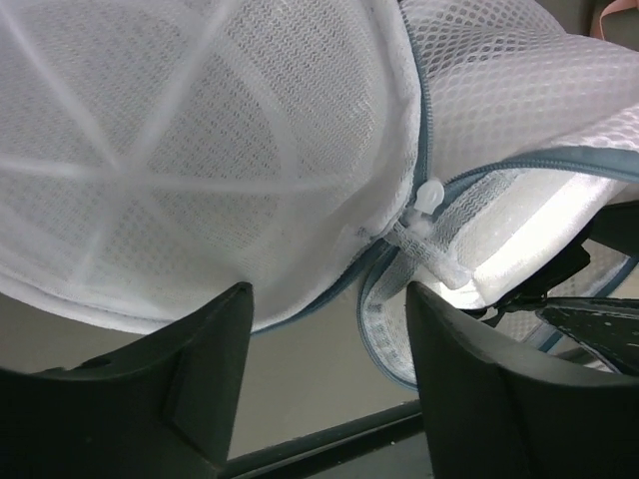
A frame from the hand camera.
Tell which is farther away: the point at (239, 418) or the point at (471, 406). the point at (239, 418)
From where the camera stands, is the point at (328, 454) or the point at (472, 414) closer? the point at (472, 414)
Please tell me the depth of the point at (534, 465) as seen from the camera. 6.1 centimetres
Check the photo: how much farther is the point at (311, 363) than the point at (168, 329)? 15.4 centimetres
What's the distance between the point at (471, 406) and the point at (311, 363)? 18.3 centimetres
